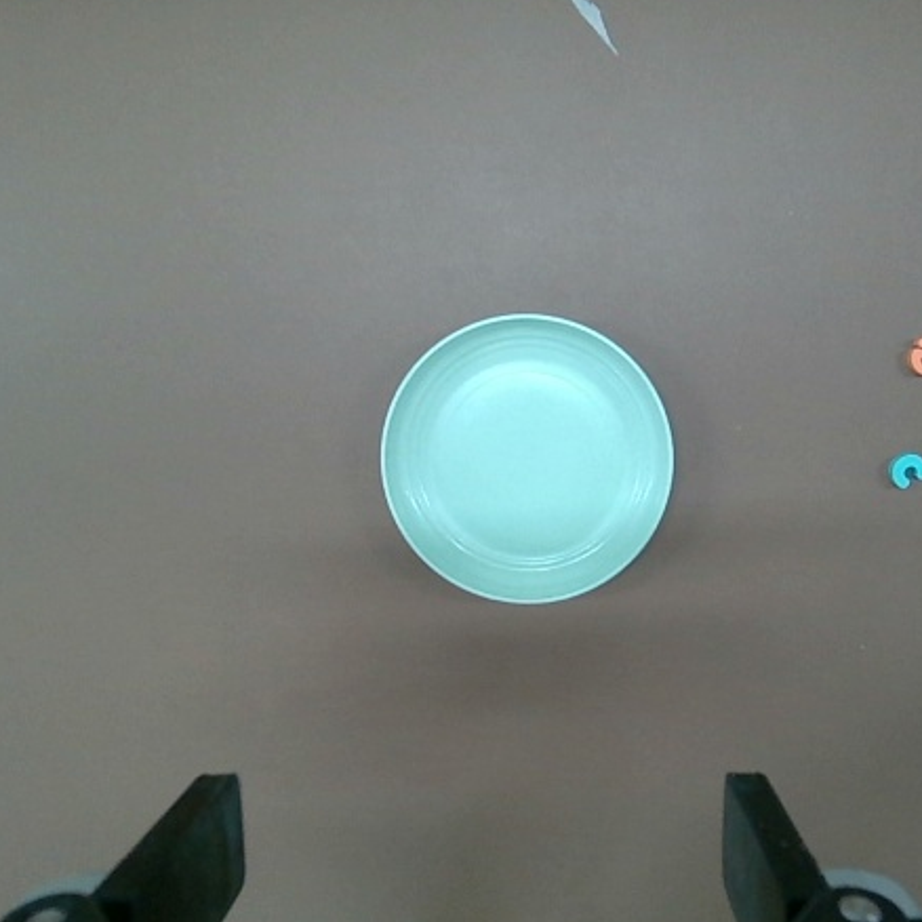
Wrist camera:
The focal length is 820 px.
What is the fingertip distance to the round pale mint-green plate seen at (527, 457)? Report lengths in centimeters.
41.7 cm
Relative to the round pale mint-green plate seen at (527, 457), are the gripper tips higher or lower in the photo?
lower
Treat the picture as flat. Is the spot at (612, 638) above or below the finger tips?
above
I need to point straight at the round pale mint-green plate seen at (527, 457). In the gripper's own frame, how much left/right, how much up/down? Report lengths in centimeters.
right 0.3 cm, then up 4.4 cm
